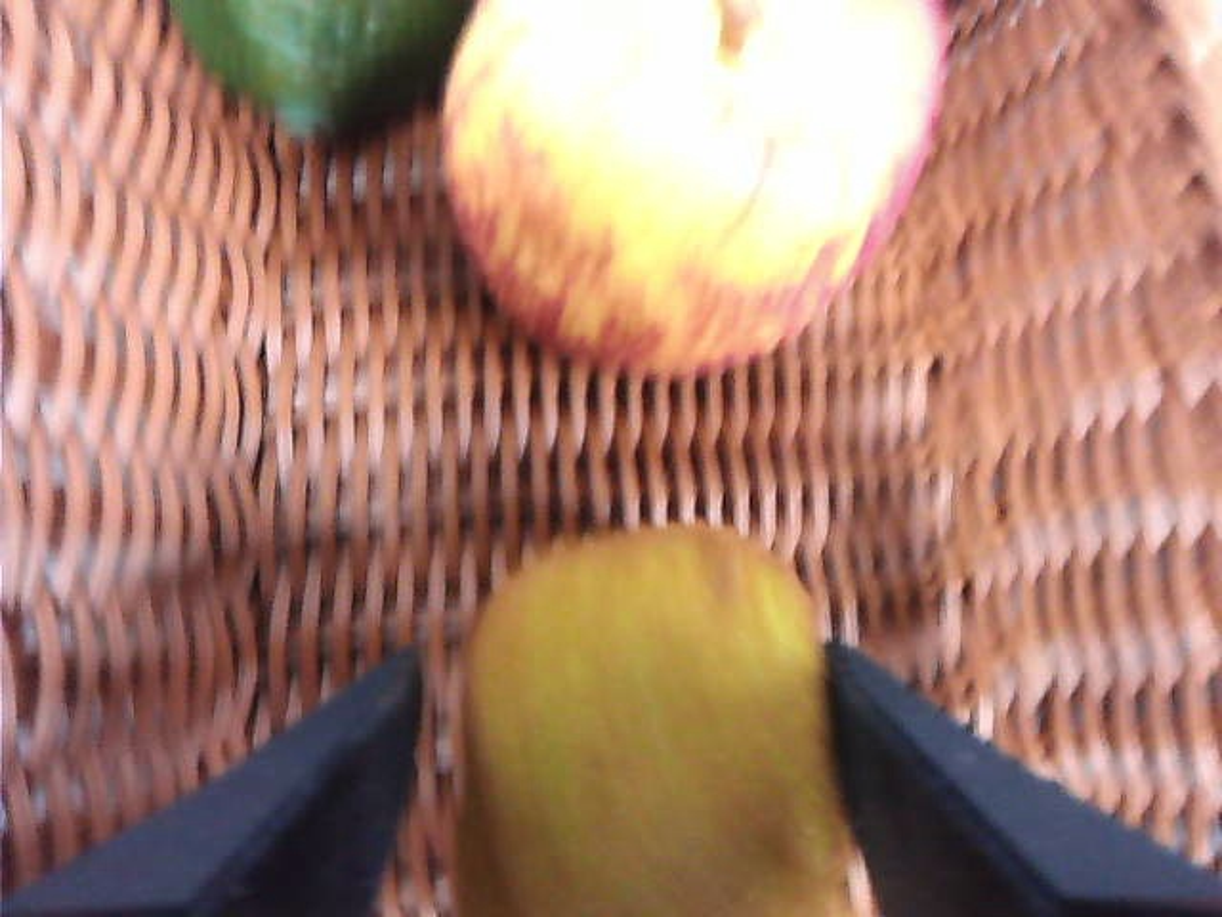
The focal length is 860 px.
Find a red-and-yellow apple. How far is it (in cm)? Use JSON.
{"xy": [690, 172], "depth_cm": 10.5}
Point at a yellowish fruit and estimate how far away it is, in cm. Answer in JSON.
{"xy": [650, 736], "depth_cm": 10.5}
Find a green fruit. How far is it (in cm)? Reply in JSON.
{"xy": [314, 58], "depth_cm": 13.5}
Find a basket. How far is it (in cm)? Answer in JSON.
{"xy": [231, 495], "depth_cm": 14.5}
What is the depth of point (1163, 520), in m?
0.134
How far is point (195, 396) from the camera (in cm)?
14.1
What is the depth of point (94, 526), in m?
0.120
